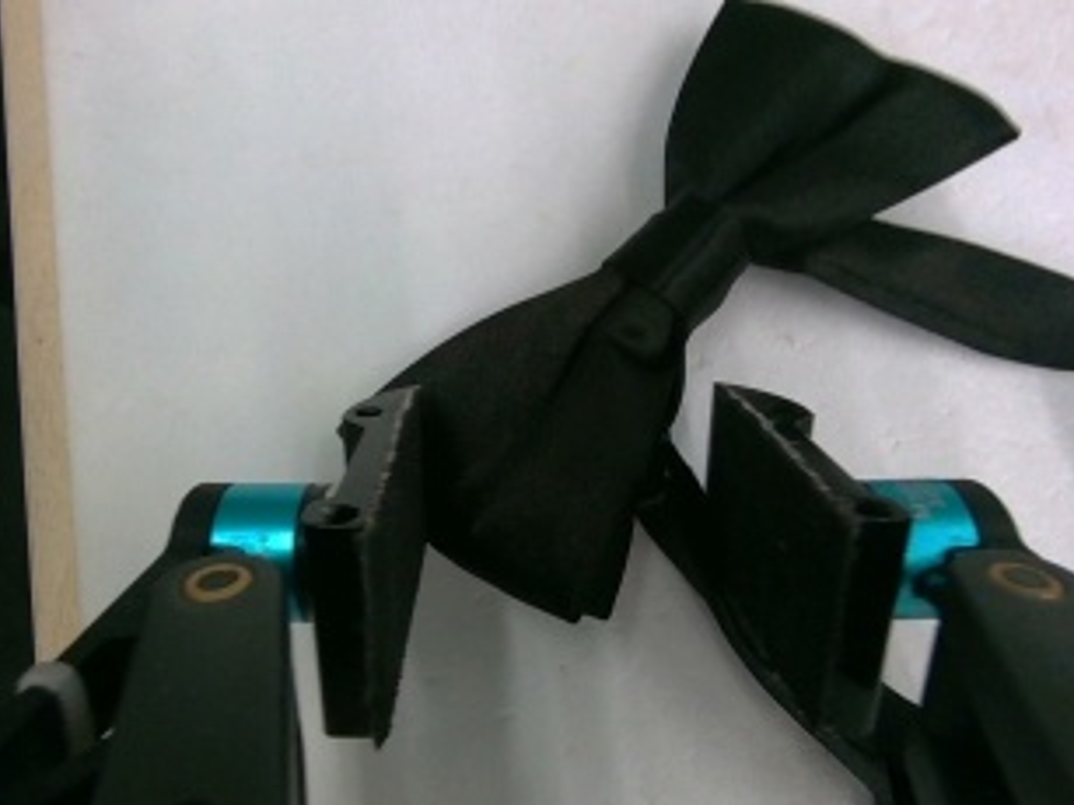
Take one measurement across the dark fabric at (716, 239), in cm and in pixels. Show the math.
Physical span ≈ 7.9 cm
Endpoints: (451, 554), (874, 54)
Apparent span = √((874 - 451)² + (554 - 54)²) = 655 px
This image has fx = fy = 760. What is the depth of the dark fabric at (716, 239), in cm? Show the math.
Depth = focal length × physical span / apparent span = 760 × 7.9 / 655 = 9.2 cm
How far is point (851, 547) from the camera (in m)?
0.064
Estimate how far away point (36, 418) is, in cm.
11.6
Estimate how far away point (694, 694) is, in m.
0.111
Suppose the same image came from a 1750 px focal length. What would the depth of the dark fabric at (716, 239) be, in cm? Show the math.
Depth = focal length × physical span / apparent span = 1750 × 7.9 / 655 = 21.1 cm
